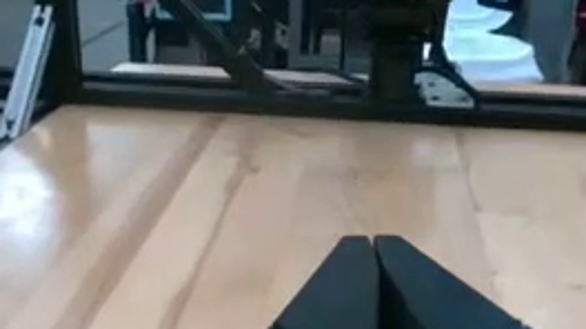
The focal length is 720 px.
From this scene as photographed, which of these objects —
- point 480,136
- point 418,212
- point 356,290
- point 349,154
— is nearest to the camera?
point 356,290

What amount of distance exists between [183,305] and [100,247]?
96 millimetres

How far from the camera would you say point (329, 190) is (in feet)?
1.937

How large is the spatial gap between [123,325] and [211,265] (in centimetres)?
8.2

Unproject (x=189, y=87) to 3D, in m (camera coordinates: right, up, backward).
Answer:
(-0.114, 0.085, -0.796)

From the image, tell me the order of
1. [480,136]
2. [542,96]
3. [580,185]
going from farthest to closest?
[542,96], [480,136], [580,185]

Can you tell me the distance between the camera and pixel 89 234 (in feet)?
1.675

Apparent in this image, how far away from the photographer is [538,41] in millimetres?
2446

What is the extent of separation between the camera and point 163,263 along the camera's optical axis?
18.75 inches

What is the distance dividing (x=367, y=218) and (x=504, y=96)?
30.9cm

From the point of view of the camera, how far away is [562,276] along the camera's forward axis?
18.46 inches

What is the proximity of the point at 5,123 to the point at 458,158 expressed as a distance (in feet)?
1.418

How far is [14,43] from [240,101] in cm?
367.6

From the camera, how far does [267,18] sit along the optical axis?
275.2cm

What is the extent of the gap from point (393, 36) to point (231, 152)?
20.7 centimetres

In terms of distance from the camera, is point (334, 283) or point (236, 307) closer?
point (334, 283)

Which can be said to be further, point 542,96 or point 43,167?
point 542,96

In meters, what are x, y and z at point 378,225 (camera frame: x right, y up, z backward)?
(0.063, -0.045, -0.532)

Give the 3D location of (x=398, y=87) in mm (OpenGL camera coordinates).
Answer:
(110, 80, -747)

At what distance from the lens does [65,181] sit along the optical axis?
598mm

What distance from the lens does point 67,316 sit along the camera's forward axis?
1.368 feet

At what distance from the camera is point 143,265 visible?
18.60 inches

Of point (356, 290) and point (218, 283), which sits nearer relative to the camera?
point (356, 290)
